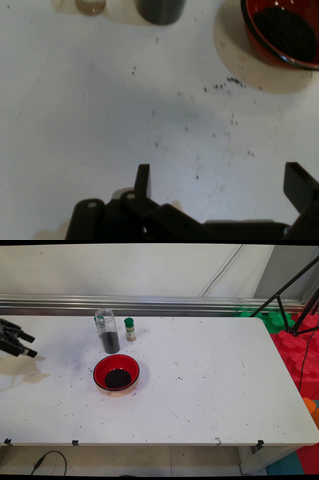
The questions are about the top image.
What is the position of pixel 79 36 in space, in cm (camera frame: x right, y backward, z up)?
(-10.0, -37.7, 10.4)

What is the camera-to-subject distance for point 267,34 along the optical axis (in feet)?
1.278

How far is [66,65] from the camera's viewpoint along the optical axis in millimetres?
363

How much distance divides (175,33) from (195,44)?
29mm

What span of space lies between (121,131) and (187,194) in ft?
0.336

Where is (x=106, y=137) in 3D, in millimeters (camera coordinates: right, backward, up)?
(-60, -341, -19)

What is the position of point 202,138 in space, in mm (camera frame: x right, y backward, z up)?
(51, -356, -21)

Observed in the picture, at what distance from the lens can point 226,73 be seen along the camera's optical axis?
388 millimetres

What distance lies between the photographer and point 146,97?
36.3cm

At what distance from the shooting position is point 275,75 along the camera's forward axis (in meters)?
0.397

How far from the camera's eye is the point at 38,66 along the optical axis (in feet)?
1.173

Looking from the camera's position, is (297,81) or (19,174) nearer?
(19,174)

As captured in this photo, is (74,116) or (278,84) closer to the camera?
(74,116)

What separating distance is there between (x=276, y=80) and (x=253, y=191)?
148mm

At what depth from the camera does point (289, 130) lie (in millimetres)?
374

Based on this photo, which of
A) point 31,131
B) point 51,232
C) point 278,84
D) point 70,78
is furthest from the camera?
point 278,84

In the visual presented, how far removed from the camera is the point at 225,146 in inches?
14.03

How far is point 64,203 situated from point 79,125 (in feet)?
0.277

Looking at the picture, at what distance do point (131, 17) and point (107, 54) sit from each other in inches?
2.51

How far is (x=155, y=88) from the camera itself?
1.209 feet

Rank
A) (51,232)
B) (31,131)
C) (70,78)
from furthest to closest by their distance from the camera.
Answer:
(70,78)
(31,131)
(51,232)

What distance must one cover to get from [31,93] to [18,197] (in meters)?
0.116

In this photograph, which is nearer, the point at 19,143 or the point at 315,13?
the point at 19,143
